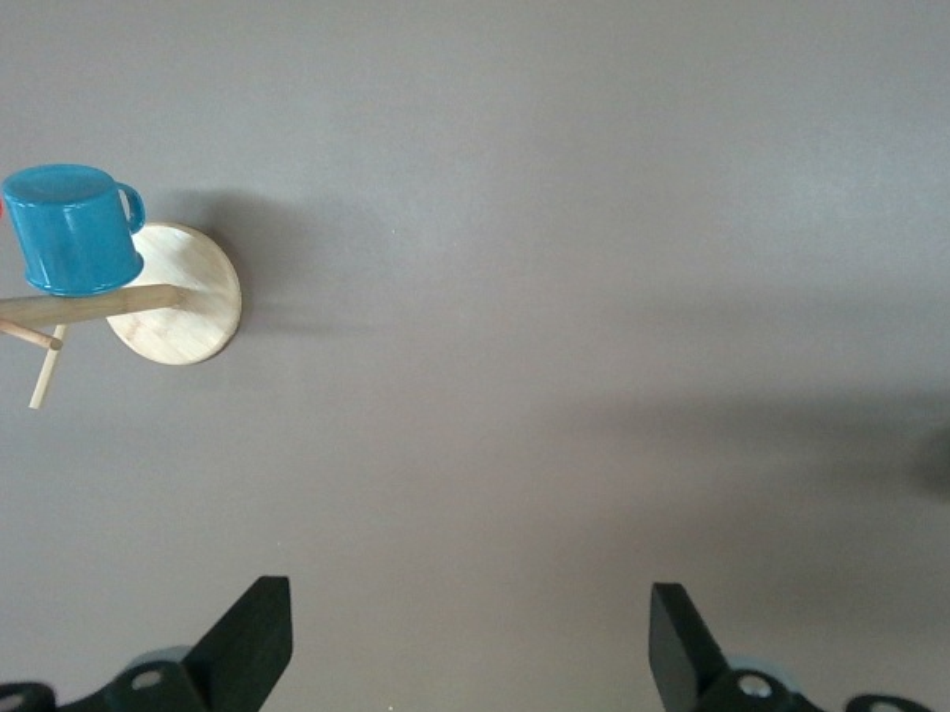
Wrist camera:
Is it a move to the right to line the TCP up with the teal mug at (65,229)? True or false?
false
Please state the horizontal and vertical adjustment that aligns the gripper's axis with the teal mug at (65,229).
11.5in to the left and 5.7in up
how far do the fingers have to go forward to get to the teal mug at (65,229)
10.2in
